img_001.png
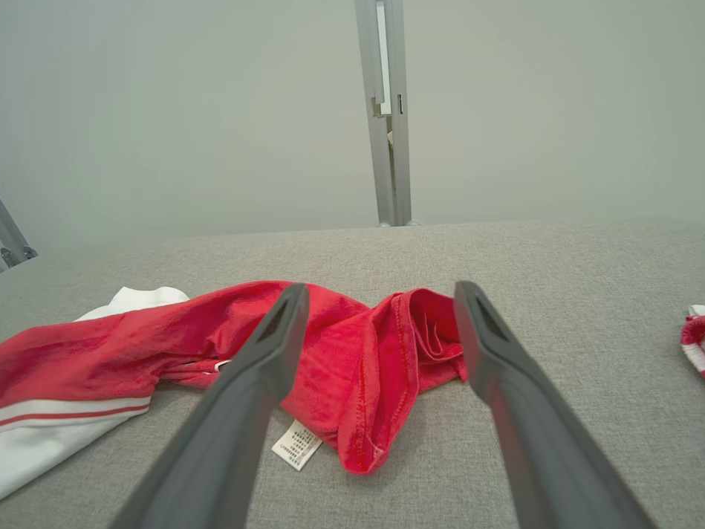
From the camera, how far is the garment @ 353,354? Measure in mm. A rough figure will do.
Roughly 263 mm
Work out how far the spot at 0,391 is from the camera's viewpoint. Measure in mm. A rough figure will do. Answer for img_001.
Roughly 273 mm
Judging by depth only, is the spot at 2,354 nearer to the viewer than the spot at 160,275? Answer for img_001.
Yep
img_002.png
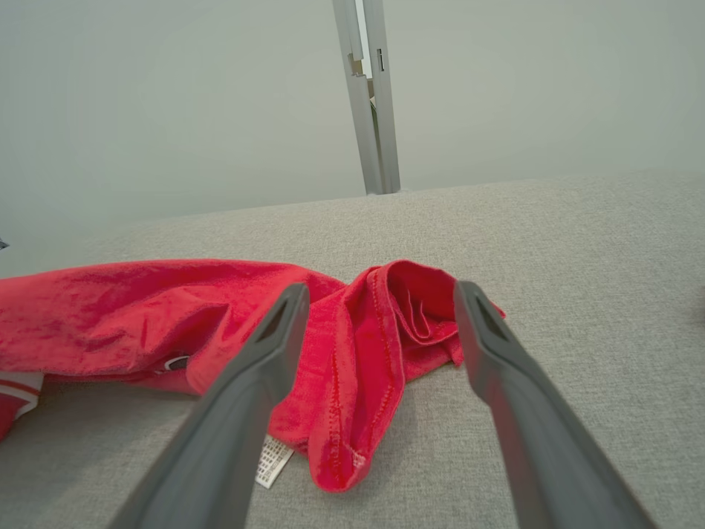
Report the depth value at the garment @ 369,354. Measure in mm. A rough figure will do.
Roughly 200 mm
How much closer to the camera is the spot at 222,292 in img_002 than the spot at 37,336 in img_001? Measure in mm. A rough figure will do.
37 mm
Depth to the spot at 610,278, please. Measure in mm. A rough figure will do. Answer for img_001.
Roughly 345 mm
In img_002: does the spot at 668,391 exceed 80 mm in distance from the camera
Yep
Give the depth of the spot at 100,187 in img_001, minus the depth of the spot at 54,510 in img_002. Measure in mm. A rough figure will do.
684 mm
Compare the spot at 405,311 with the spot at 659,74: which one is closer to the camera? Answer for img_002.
The spot at 405,311
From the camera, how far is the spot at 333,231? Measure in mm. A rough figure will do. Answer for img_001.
Roughly 517 mm
